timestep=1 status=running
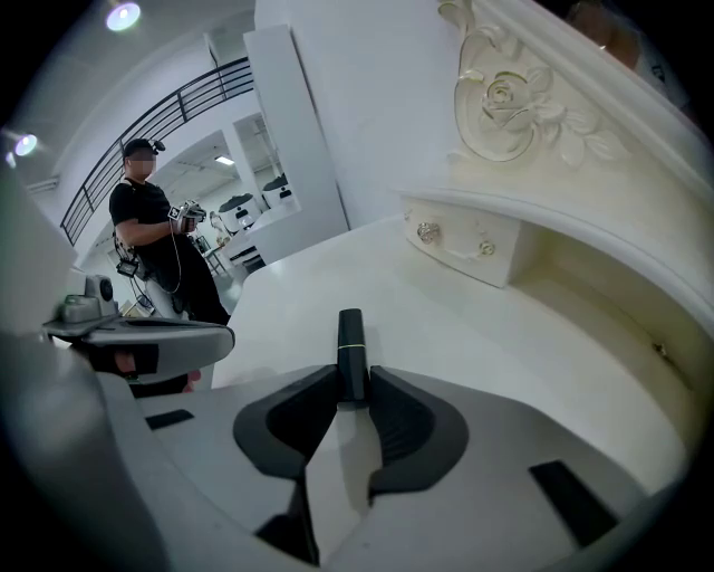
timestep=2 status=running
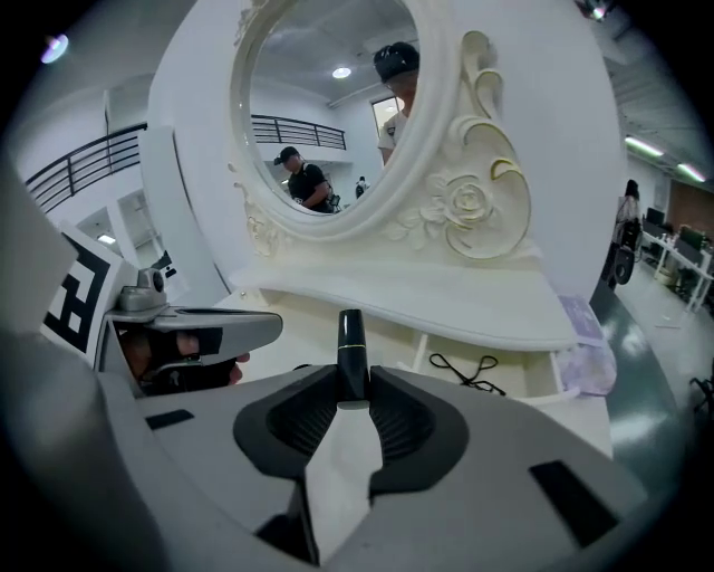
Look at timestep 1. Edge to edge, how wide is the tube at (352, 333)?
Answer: 0.021 metres
